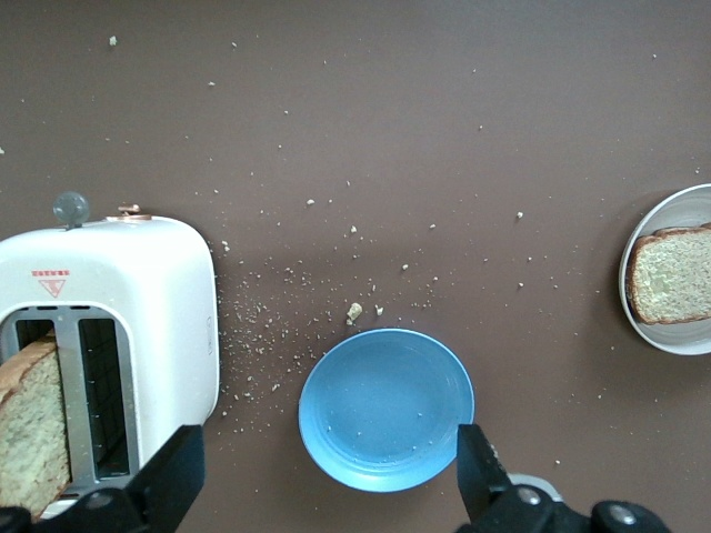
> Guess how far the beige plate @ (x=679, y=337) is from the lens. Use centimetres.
50.3 cm
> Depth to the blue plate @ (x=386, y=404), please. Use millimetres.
497 mm
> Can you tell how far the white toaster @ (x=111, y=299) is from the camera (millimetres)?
296 mm
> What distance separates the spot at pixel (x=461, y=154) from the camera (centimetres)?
46.0 cm
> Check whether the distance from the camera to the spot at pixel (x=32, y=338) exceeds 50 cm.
nope
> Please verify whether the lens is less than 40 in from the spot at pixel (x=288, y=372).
yep
